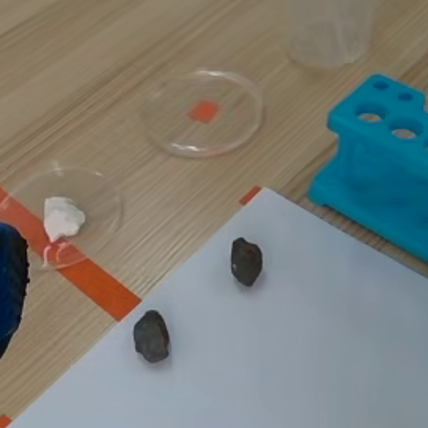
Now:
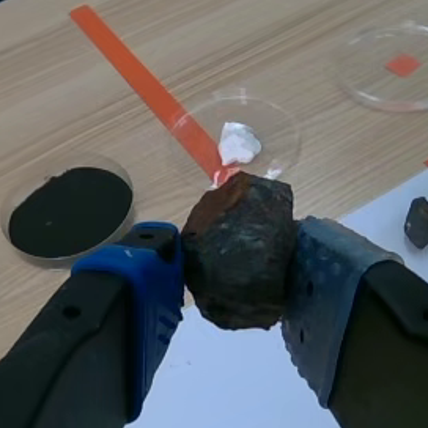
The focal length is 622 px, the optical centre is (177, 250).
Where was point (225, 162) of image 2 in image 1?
[53, 239]
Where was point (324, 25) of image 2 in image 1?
[127, 84]
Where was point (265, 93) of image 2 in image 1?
[81, 161]
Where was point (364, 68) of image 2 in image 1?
[170, 120]
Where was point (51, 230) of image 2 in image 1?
out of view
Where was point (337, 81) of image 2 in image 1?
[147, 136]
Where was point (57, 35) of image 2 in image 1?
out of view
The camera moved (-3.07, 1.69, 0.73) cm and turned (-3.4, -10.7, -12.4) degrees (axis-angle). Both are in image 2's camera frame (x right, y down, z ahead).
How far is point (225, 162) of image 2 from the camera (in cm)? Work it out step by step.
In image 1: (53, 239)
Lens distortion: small
Corrected for the turn = (53, 239) rotated by (3.4, 10.7, 12.4) degrees = (179, 189)
Parallax in x = 179 - 225 = -46 px
Pixels from centre = 179 - 177 = 2 px
Depth = (focal length * move right - pixels from centre * move ahead) / parallax = (622 * (-3.07) - 2 * 0.73) / (-46) = (-1909.54 - 1.46) / (-46) = -1911 / (-46) = 41.5 cm
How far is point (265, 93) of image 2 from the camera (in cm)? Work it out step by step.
In image 1: (81, 161)
Lens distortion: small
Corrected for the turn = (81, 161) rotated by (3.4, 10.7, 12.4) degrees = (222, 118)
Parallax in x = 222 - 265 = -43 px
Pixels from centre = 222 - 177 = 45 px
Depth = (focal length * move right - pixels from centre * move ahead) / parallax = (622 * (-3.07) - 45 * 0.73) / (-43) = (-1909.54 - 32.85) / (-43) = -1942.39 / (-43) = 45.2 cm
